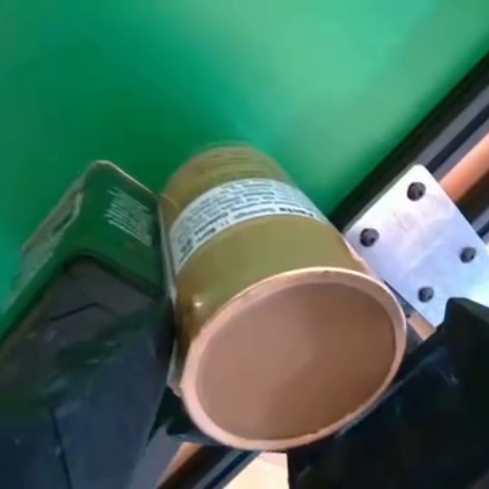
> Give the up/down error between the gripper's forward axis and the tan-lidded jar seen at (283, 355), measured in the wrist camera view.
6 millimeters down.
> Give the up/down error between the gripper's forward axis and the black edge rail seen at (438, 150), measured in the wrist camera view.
24 millimeters up.
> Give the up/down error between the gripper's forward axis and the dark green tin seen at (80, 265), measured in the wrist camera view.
9 millimeters up.
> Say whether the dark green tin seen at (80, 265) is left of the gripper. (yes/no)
Yes.
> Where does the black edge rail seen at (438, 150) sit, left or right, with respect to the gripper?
Right.
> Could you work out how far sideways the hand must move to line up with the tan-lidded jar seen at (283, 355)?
8 millimeters left.
